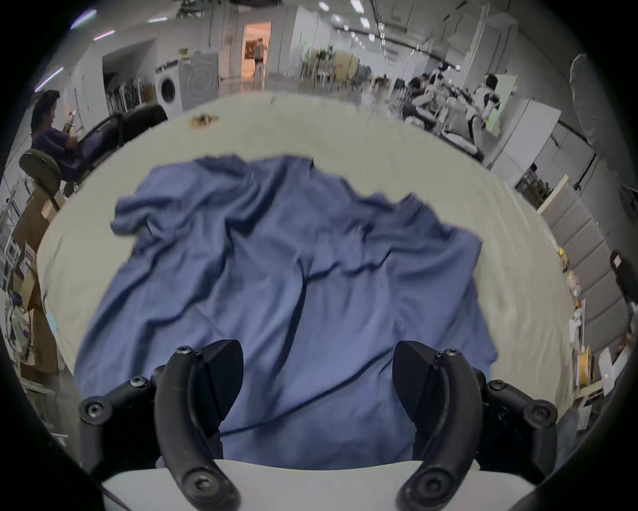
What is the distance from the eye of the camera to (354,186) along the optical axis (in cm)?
27.4

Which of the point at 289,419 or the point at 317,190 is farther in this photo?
the point at 317,190

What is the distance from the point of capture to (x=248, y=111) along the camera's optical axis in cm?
42.7

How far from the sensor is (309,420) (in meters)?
0.108

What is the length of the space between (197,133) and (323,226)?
401mm

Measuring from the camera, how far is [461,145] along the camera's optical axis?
1816 millimetres

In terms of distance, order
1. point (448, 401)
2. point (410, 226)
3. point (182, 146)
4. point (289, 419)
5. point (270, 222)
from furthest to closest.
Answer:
1. point (182, 146)
2. point (410, 226)
3. point (270, 222)
4. point (289, 419)
5. point (448, 401)

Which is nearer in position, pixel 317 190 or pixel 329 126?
pixel 317 190

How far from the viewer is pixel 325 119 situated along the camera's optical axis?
0.449 metres

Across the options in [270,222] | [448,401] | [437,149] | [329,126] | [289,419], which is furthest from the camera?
[437,149]

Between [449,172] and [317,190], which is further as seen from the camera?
[449,172]

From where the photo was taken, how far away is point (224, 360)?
80mm

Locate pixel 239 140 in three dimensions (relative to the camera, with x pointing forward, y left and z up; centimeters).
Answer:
(31.3, 16.0, 23.3)

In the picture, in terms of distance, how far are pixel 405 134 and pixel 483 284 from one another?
1.892 feet

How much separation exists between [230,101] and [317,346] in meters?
0.812

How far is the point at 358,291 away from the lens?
0.178m

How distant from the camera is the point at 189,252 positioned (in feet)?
0.528

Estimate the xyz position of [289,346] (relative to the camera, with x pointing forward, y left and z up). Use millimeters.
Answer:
(139, 24, -72)

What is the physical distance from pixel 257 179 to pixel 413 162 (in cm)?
37.2

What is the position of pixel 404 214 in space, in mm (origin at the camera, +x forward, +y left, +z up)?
(234, -114, 57)

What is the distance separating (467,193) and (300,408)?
55.5 centimetres

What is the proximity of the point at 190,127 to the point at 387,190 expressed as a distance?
0.504 m

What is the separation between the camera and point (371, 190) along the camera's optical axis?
27.6cm
